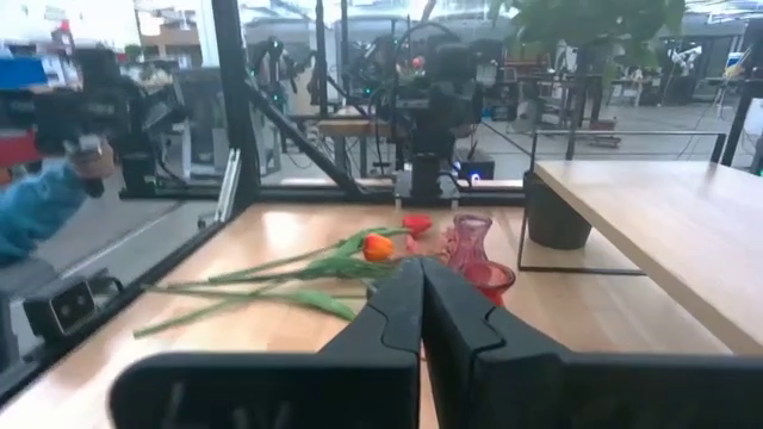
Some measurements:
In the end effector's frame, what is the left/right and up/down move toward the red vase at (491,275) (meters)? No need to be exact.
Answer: right 0.07 m; down 0.09 m
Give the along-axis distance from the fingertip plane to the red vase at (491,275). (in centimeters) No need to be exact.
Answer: 16 cm
